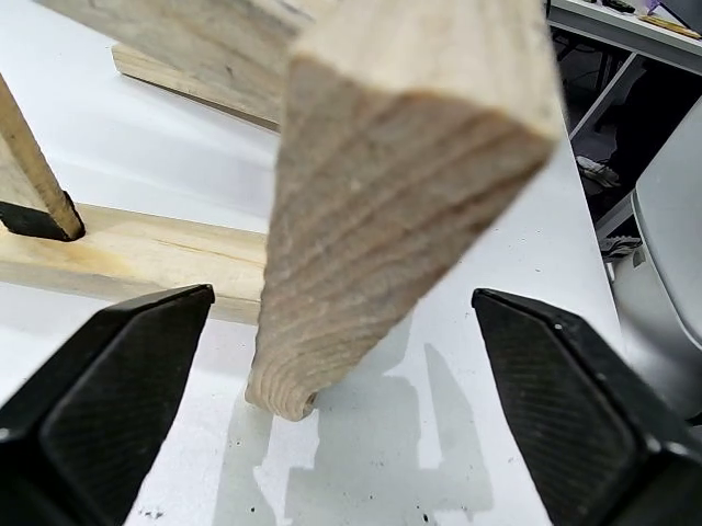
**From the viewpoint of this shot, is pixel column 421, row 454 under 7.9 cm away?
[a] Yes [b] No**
[b]

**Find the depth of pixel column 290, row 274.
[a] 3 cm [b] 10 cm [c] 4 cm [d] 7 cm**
[d]

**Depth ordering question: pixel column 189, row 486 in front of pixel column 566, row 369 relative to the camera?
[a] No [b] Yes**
[a]

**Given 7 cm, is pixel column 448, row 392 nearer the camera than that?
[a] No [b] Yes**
[a]

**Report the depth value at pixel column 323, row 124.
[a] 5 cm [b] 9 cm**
[a]

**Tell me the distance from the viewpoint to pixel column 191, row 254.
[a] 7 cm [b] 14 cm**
[b]

